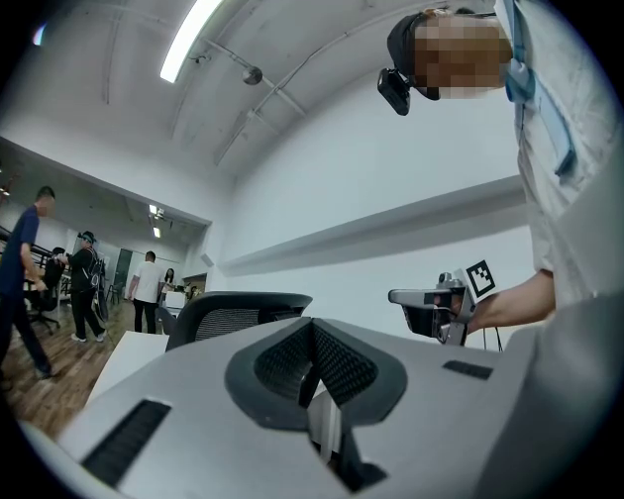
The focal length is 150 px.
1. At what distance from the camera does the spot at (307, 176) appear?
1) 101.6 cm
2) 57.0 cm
1) 101.6 cm
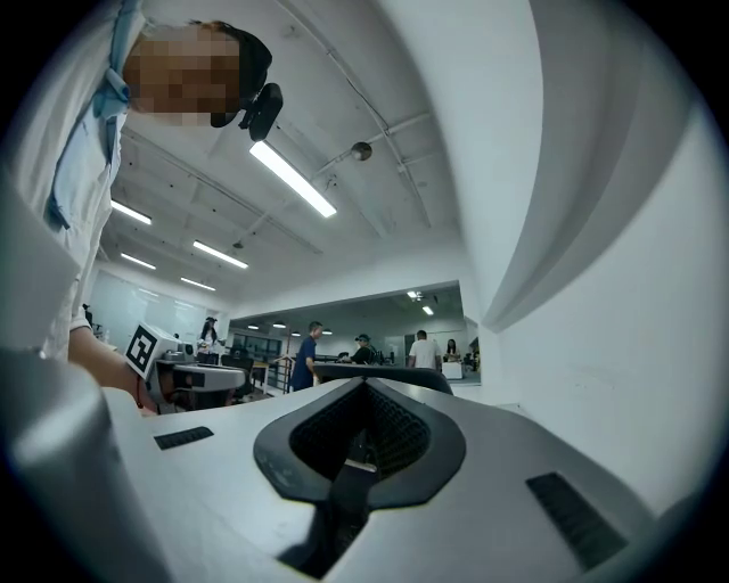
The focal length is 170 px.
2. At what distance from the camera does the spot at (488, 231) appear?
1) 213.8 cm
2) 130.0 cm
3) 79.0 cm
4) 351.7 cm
3) 79.0 cm
